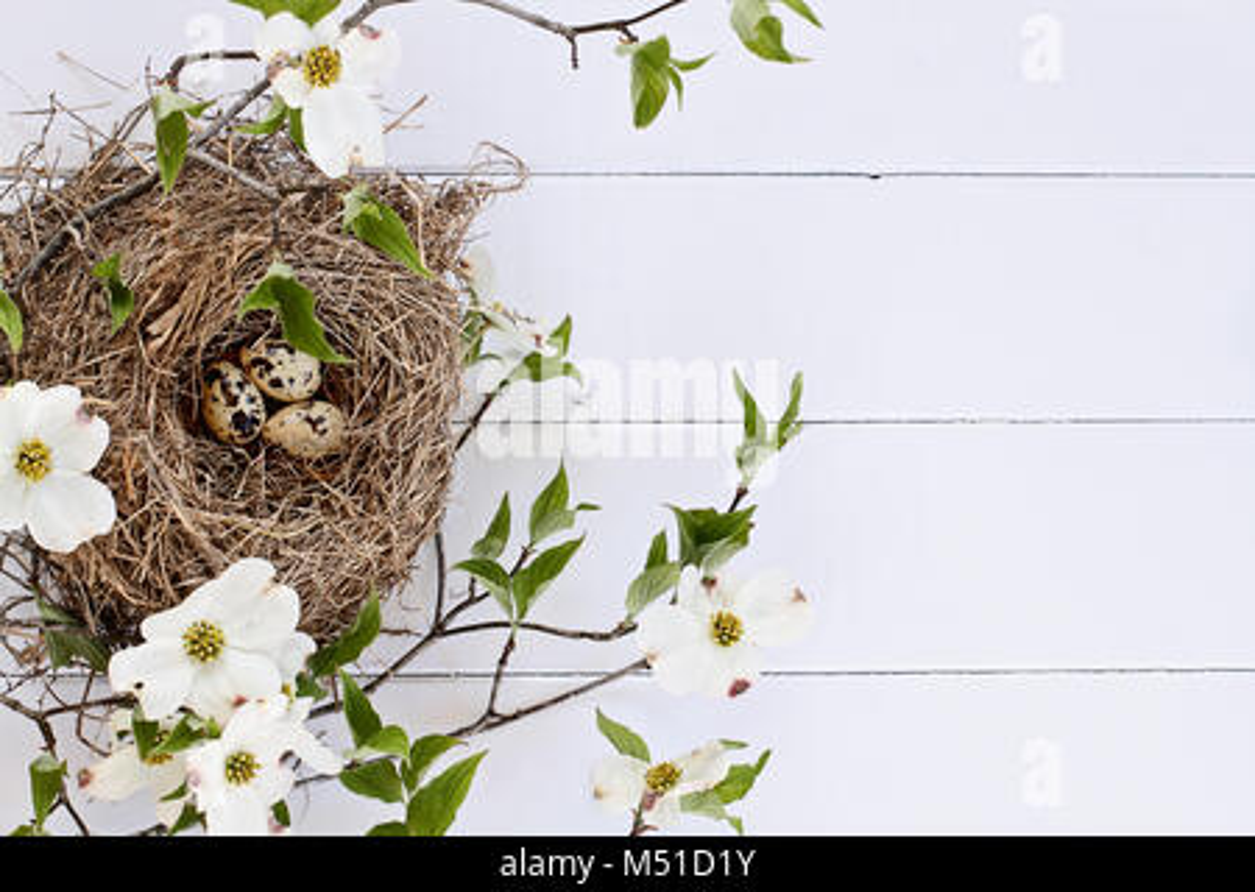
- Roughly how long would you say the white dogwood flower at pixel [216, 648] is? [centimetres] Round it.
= 7
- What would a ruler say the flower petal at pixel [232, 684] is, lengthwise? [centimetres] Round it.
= 3
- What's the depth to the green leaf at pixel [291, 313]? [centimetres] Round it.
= 74
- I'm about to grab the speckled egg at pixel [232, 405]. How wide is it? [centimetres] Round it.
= 2
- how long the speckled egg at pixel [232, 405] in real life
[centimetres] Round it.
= 3
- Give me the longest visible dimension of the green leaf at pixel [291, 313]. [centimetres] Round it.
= 4
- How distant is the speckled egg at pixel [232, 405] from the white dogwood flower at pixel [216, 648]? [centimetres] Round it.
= 11
